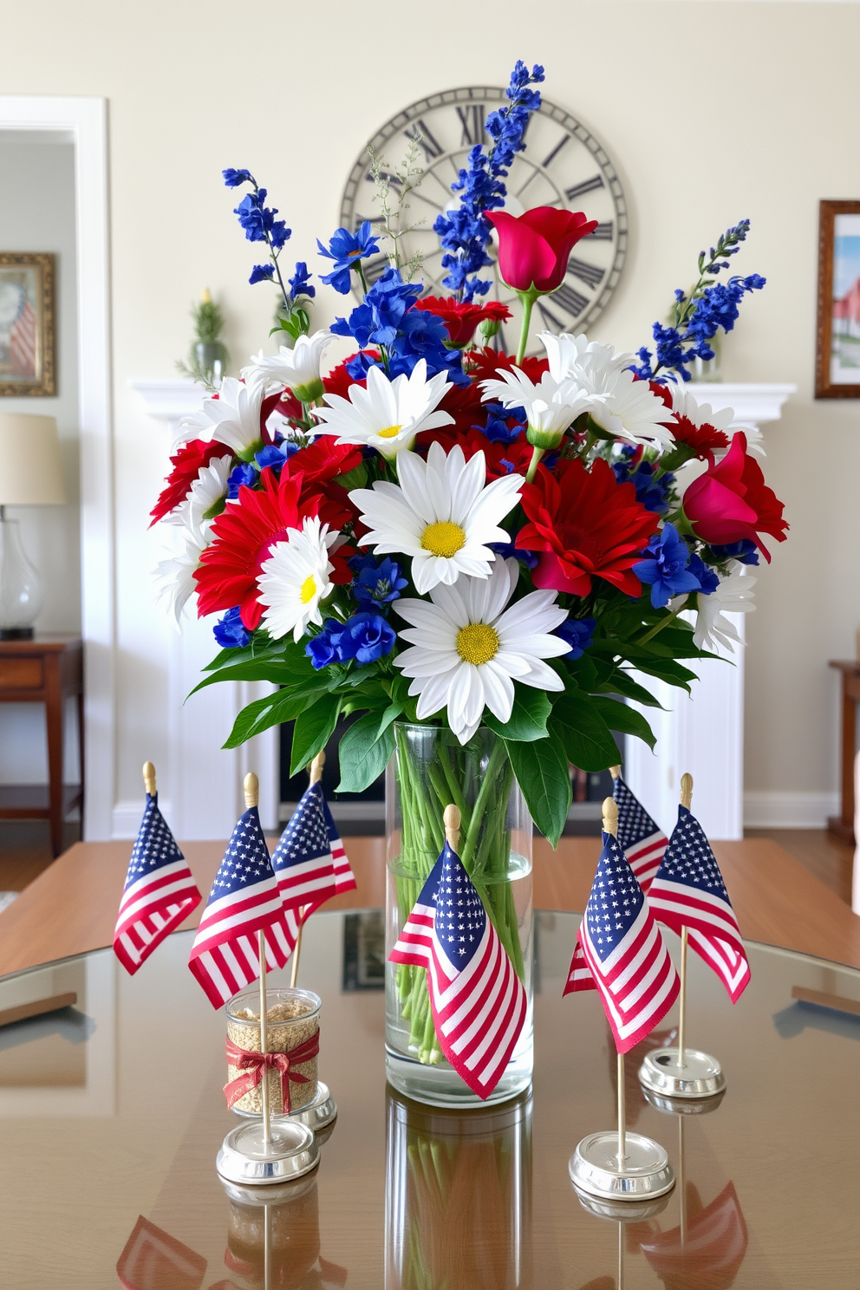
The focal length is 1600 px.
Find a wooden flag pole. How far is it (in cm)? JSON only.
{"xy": [263, 1000], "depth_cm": 103.0}
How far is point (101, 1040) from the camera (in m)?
1.252
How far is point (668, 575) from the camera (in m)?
0.985
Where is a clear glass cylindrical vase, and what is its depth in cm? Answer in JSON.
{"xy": [486, 867], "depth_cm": 109.9}
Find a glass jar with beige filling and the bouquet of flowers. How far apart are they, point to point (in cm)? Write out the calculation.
Glass jar with beige filling: at (278, 1039), depth ~ 107.0 cm
Bouquet of flowers: at (462, 512), depth ~ 98.3 cm
Difference across the image ~ 36.5 cm
Depth difference = 107.0 - 98.3 = 8.7 cm
Total distance = sqrt(difference across the image**2 + depth difference**2) = sqrt(36.5**2 + 8.7**2) = 37.5 cm
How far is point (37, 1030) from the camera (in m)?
1.275
